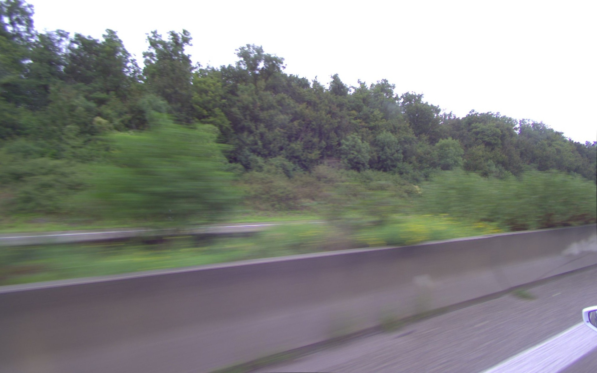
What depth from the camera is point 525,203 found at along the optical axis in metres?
5.94

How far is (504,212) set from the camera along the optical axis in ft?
19.3

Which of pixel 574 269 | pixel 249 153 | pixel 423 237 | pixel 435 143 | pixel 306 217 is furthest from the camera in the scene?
pixel 435 143

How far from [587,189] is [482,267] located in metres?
4.26

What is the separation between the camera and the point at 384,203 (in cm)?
438

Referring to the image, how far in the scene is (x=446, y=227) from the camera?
4.29 metres

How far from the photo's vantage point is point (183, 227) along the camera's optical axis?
3728 mm

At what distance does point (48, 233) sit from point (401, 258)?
4.05m

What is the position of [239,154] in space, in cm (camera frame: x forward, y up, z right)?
(3484, 371, -693)

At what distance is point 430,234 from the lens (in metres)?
4.26

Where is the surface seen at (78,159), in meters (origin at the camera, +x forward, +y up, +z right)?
(25.17, 2.29, -18.31)

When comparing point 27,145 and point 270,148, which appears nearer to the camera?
point 27,145

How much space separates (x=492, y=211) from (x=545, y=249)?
4.78ft

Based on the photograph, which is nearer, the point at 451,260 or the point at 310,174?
the point at 451,260

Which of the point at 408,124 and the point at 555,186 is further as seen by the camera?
the point at 408,124

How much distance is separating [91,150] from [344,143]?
27.2m

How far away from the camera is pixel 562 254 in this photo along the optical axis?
582cm

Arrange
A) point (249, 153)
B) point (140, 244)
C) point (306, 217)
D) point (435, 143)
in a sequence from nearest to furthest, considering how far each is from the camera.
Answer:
point (140, 244) < point (306, 217) < point (249, 153) < point (435, 143)

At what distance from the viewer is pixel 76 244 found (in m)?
3.79

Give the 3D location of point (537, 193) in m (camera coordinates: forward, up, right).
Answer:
(6.04, -0.10, 4.68)

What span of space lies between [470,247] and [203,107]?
13.9ft

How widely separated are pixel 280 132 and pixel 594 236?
31947 millimetres

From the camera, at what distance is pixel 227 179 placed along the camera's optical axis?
13.3ft
